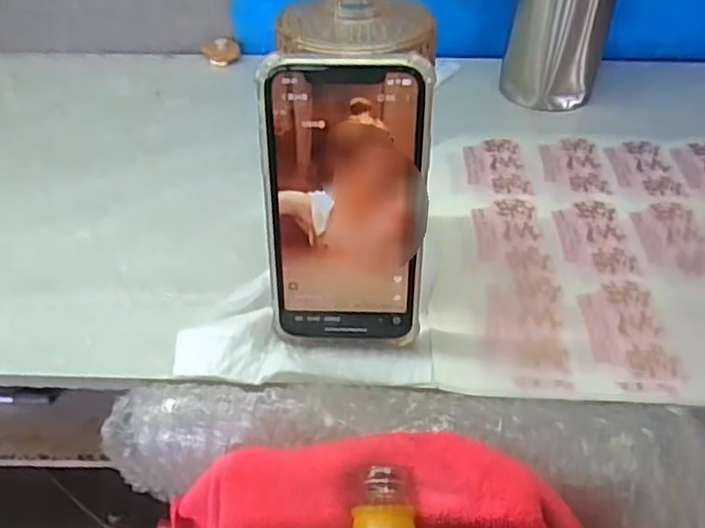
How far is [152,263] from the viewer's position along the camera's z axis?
440 millimetres

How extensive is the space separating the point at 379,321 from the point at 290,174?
0.314 feet

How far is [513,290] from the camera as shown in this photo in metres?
0.404

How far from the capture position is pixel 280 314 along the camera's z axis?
364 mm

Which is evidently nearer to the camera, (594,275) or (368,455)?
(368,455)

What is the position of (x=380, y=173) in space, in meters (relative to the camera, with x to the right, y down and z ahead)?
(0.013, -0.044, 0.321)

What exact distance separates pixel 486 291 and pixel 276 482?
18.5 centimetres

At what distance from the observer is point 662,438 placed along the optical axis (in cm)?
31.8

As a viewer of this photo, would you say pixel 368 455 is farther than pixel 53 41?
No

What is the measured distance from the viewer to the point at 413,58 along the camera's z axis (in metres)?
0.293

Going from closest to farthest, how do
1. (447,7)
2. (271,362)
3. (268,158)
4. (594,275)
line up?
(268,158) < (271,362) < (594,275) < (447,7)

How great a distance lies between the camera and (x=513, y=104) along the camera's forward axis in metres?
0.592

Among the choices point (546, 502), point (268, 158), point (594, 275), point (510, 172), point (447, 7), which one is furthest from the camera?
point (447, 7)

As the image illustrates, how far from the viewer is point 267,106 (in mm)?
305

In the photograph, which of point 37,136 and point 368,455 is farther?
point 37,136

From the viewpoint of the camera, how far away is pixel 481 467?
0.916 feet

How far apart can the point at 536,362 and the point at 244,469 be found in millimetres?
169

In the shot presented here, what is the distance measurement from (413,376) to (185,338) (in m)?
0.122

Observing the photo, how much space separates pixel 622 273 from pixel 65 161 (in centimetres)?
41.2

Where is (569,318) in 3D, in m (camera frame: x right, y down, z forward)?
(0.125, 0.031, 0.384)

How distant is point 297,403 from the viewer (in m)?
0.318

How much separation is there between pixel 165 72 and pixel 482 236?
377 millimetres

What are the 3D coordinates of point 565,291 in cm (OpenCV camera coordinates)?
(12.8, 1.6, 40.2)
